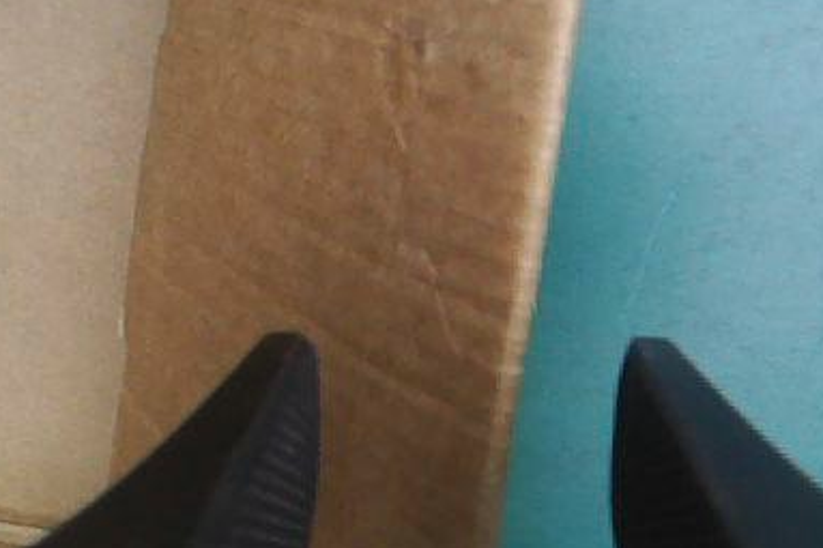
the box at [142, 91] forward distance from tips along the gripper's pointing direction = 107 mm
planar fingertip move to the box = left by 66 mm / up by 3 mm
